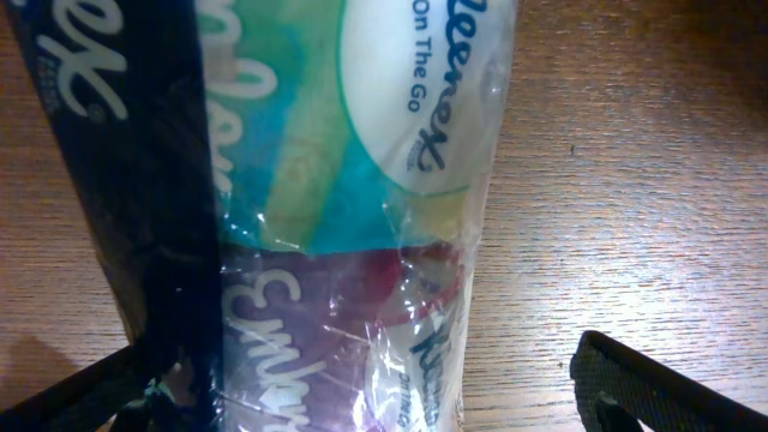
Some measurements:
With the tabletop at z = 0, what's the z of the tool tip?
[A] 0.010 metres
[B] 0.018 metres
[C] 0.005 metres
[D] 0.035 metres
D
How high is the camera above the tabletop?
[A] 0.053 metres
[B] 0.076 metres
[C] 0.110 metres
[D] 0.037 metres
C
